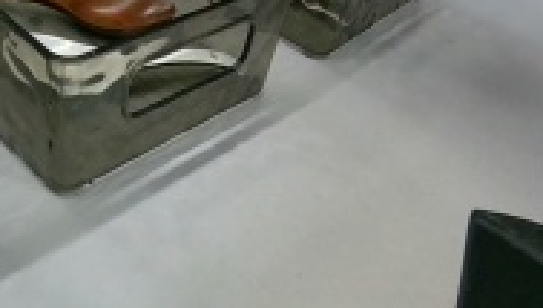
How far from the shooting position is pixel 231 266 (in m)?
0.275

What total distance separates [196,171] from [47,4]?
0.151 metres

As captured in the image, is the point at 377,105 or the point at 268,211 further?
the point at 377,105

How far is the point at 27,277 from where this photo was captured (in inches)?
9.57

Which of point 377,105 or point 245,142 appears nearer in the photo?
point 245,142

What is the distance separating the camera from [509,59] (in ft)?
1.552

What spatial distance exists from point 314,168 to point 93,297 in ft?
0.466

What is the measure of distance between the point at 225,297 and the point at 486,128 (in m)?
0.219

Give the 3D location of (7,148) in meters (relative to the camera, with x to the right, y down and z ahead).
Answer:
(-0.130, -0.003, 0.292)

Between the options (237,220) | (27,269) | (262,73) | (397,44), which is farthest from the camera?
(397,44)

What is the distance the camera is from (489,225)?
95 millimetres

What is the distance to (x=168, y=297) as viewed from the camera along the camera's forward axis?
0.255 meters

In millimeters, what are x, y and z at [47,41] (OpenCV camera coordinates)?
(-122, -61, 329)

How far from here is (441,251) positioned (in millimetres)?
315

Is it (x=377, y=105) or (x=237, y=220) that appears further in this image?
(x=377, y=105)

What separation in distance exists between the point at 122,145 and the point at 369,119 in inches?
6.15

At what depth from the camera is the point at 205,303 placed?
25.7cm

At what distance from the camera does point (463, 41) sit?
1.564 ft

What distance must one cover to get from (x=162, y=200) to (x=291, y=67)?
147mm

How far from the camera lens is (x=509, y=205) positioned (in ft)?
1.161

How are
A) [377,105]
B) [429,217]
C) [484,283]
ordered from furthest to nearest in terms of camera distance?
[377,105]
[429,217]
[484,283]

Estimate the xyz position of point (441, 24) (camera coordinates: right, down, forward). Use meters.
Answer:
(0.121, -0.093, 0.489)
